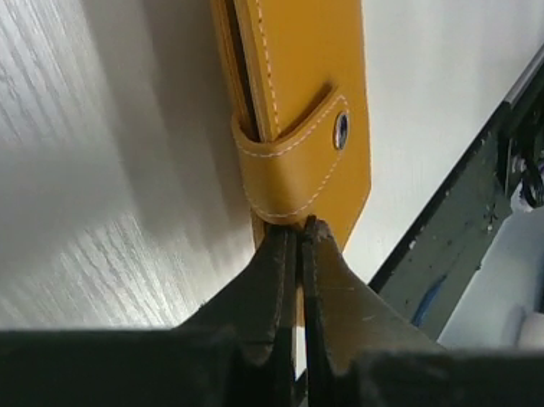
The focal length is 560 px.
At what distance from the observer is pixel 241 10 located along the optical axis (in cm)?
11.0

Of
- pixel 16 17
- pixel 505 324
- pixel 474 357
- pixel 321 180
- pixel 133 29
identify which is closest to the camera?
pixel 474 357

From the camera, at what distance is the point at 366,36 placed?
205 mm

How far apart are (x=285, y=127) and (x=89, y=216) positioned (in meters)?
0.05

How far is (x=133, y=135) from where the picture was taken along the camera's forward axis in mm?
134

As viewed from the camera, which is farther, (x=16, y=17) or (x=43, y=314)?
(x=43, y=314)

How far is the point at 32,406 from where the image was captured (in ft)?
0.11

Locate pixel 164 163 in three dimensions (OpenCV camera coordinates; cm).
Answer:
(-2.7, -1.0, 14.5)

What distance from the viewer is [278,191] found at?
13.3 cm

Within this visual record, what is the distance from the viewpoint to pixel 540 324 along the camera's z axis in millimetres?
709

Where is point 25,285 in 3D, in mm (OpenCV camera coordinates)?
(-53, 17, 124)

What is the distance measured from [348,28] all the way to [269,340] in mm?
98

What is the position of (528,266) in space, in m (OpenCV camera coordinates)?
(0.303, 0.075, 0.654)

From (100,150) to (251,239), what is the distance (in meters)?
0.07

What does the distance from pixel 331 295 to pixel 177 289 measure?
3.20 inches

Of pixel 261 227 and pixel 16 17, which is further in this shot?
pixel 261 227

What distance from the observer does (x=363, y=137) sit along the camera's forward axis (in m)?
0.17

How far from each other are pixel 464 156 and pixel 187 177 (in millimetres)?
246

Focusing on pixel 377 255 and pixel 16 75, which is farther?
pixel 377 255

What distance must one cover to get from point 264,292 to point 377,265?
20.0 centimetres

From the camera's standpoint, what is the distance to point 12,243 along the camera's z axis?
0.388ft

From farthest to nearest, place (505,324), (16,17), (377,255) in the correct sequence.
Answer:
1. (505,324)
2. (377,255)
3. (16,17)

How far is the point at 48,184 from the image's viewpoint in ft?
0.40
